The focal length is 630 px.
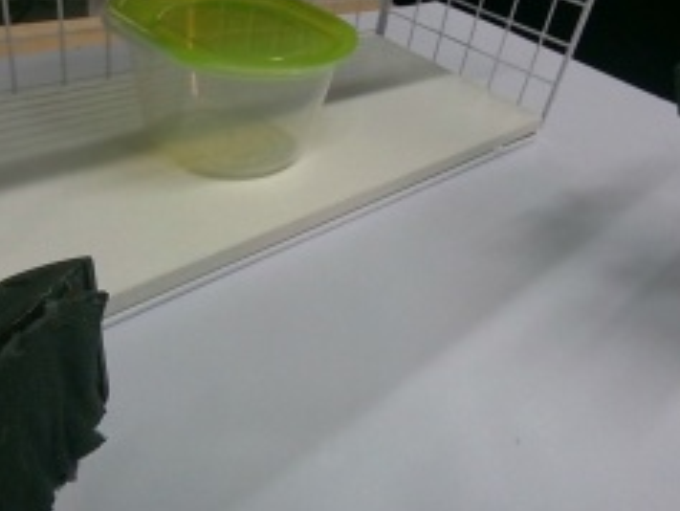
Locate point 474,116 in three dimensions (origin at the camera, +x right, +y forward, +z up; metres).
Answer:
(0.088, 0.406, 0.090)

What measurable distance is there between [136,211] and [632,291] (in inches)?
9.26

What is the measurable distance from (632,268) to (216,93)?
0.225 metres

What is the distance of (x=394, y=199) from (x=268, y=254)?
8.6 cm

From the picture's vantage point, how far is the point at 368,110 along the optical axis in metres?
0.378

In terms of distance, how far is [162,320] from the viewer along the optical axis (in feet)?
0.761

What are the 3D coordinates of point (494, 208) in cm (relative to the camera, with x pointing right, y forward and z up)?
(8.5, 34.4, 2.6)

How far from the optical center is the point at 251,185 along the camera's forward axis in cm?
29.0

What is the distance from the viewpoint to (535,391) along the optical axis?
0.238m

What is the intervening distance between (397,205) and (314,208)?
6.1 cm

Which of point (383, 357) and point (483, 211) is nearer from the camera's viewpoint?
point (383, 357)

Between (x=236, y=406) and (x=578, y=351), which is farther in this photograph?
(x=578, y=351)

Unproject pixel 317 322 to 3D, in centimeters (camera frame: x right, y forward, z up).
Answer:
(-0.9, 24.6, -2.7)

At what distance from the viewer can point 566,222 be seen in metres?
0.347

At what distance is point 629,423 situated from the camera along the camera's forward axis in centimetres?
23.4

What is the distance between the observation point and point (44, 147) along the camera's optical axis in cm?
28.0

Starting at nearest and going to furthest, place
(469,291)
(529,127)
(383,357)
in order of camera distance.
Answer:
(383,357)
(469,291)
(529,127)

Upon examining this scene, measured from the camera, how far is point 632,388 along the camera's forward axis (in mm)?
249

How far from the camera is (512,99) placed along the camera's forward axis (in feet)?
1.564

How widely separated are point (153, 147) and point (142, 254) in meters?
0.080

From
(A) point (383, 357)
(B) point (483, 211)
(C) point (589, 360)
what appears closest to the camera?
(A) point (383, 357)

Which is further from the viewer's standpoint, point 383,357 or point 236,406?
point 383,357

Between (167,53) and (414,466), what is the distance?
17.4 centimetres
